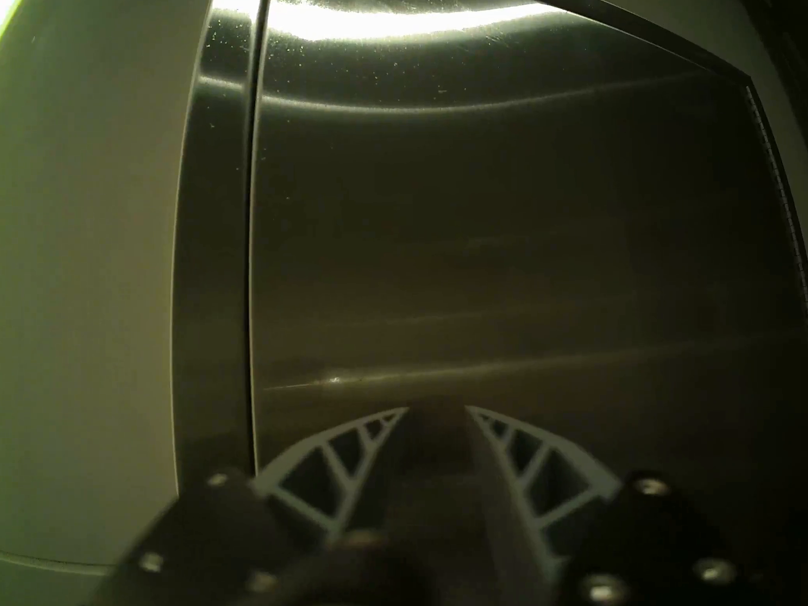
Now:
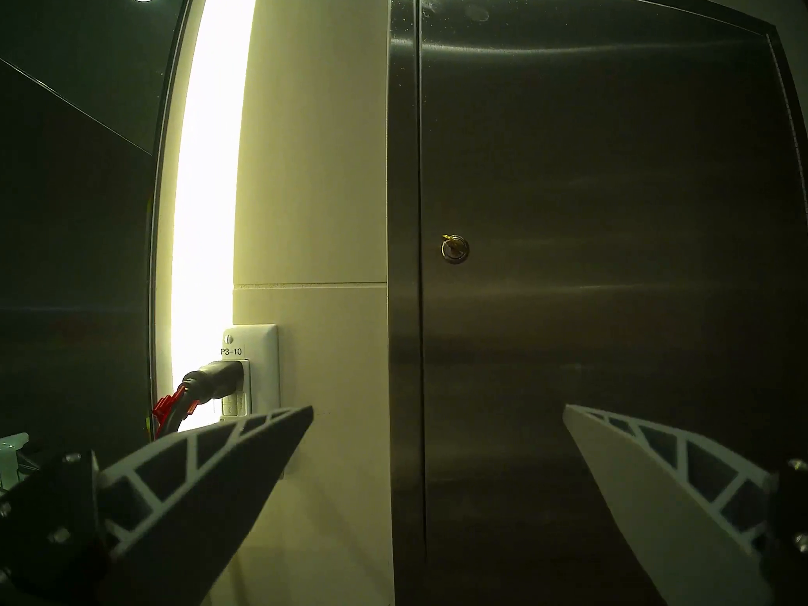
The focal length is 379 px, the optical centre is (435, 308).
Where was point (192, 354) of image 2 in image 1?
out of view
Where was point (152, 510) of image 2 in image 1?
on the gripper
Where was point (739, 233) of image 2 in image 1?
[576, 404]
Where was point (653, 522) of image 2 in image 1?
on the gripper
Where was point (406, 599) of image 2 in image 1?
out of view
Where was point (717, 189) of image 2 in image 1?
[534, 326]
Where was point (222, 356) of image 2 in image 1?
out of view
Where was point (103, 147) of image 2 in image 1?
out of view
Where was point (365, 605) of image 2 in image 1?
out of view
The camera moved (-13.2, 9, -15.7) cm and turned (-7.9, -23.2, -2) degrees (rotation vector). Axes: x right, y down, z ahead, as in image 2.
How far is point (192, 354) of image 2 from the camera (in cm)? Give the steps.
Match in image 1: out of view, so can't triangulate
Depth ≈ 28.5 cm
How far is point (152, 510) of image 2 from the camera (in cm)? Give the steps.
Match in image 1: it moves with the camera, so can't triangulate
Depth ≈ 5.6 cm
